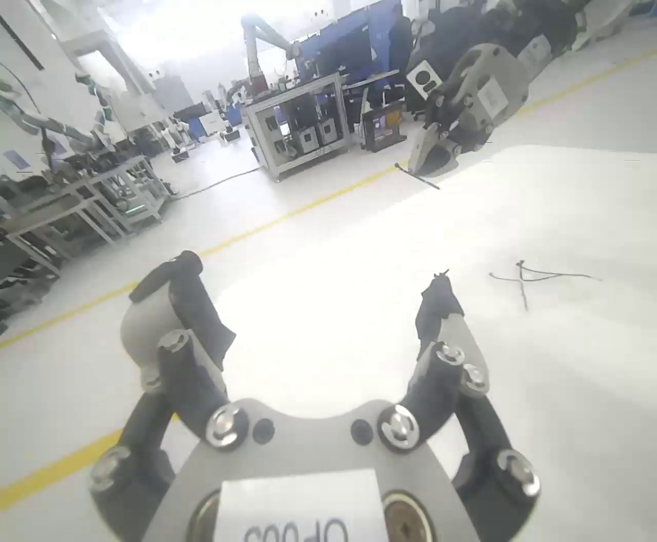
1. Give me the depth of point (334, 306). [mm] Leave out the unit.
439
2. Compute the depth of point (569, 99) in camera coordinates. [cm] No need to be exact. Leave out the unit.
249
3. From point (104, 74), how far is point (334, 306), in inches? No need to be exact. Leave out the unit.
282
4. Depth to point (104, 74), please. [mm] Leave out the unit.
4591
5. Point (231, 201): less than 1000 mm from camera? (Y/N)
N
